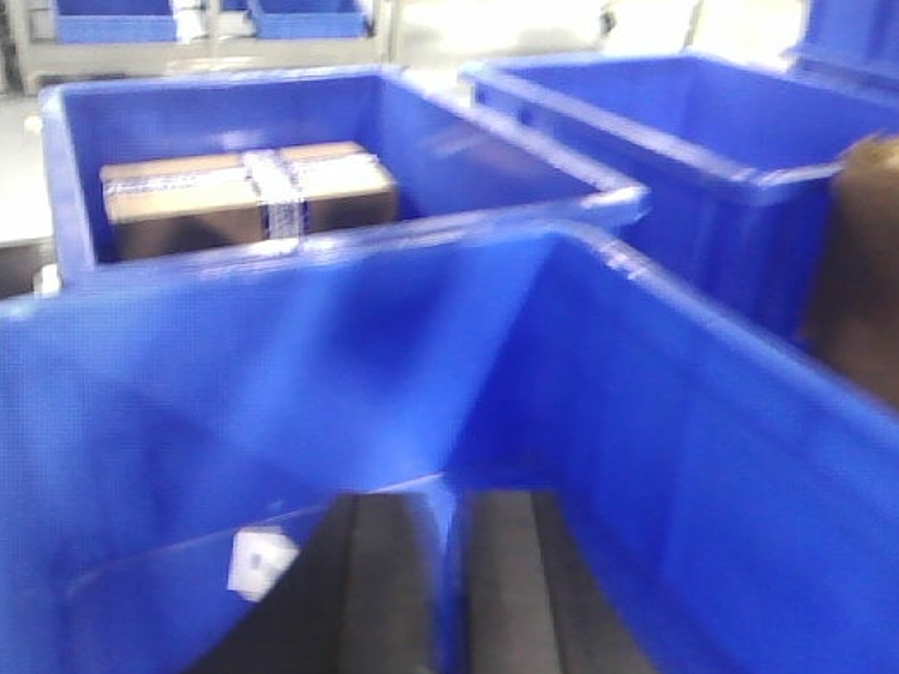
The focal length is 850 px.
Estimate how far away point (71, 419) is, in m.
0.408
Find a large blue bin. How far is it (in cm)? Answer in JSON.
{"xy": [457, 162], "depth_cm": 73.6}
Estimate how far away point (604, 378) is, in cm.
46.4
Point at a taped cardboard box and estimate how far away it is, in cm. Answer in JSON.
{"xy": [186, 204], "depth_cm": 71.8}
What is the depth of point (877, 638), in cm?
32.6
